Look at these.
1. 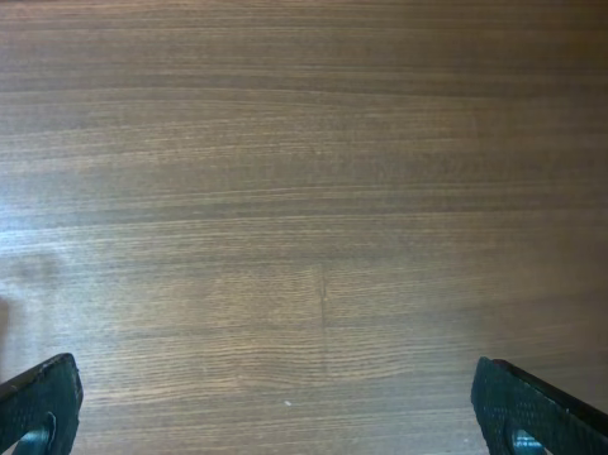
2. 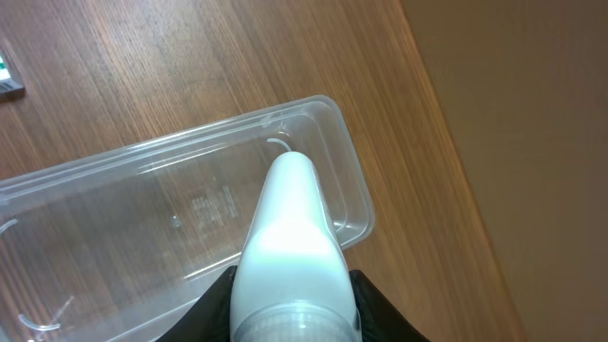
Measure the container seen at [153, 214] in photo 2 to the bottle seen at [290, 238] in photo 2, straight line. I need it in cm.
26.8 cm
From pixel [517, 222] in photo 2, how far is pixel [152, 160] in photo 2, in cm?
45.4 cm
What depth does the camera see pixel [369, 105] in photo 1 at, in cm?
40.5 cm
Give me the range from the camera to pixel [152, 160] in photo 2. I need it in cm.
30.4 cm
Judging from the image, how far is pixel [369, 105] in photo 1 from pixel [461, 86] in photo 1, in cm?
9.9 cm
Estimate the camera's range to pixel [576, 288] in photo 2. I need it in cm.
36.9 cm
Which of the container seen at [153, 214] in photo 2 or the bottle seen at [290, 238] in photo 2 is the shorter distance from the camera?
the bottle
